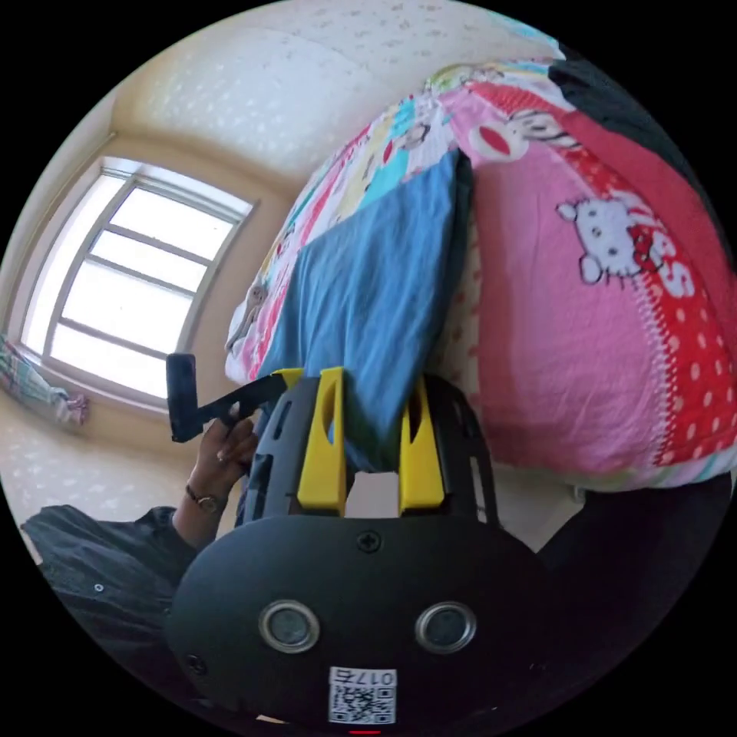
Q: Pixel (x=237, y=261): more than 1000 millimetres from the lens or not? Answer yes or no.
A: yes
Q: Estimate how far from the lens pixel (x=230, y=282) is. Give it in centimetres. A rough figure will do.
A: Maybe 149 centimetres.
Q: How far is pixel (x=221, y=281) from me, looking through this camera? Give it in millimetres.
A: Depth: 1449 millimetres.
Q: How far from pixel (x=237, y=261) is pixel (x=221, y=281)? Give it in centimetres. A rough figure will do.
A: Just about 23 centimetres.
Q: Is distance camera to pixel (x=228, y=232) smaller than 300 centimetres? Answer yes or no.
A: yes
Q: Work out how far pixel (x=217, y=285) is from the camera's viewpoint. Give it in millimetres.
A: Its depth is about 1435 millimetres.
